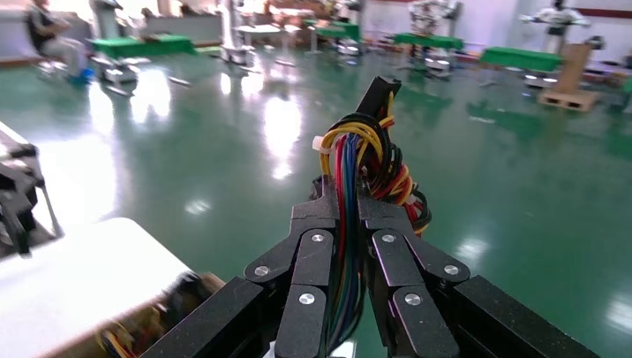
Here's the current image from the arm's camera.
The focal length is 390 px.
### Give the depth of the spot at (156, 94) relative to the camera. (Unit: m)
Approximately 4.64 m.

### Give the depth of the spot at (271, 120) relative to the camera. (Unit: m)
Approximately 3.93 m.

### Give the depth of the spot at (579, 282) relative to the camera. (Unit: m)
Approximately 1.90 m.

### Give the depth of the spot at (252, 88) relative to the camera. (Unit: m)
Approximately 5.03 m.

### Give the depth of the spot at (487, 169) relative to the camera. (Unit: m)
Approximately 3.09 m.

### Give the depth of the spot at (522, 241) relative to the camera. (Unit: m)
Approximately 2.22 m.

### What's the camera's distance to the spot at (610, 338), in m?
Approximately 1.59 m.

